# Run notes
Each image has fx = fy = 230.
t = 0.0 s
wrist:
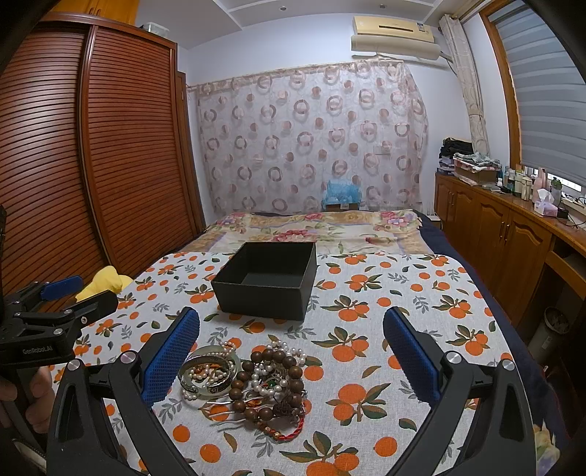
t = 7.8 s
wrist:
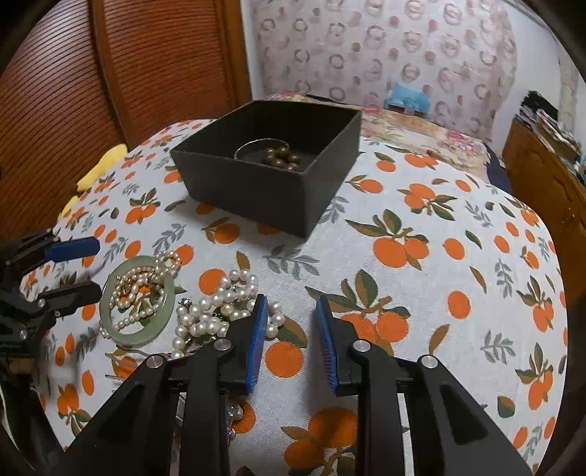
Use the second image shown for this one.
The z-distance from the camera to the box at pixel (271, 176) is thirteen centimetres.
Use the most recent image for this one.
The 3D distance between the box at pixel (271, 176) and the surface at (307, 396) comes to twelve centimetres.
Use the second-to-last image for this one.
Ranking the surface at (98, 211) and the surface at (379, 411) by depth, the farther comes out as the surface at (98, 211).
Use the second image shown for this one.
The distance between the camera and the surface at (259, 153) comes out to twenty-four centimetres.
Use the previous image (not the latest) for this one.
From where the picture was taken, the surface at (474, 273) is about seventy-three centimetres away.
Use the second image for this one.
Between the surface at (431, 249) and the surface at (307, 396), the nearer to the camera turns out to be the surface at (307, 396).
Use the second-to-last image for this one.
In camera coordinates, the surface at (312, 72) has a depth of one hundred sixty-six centimetres.
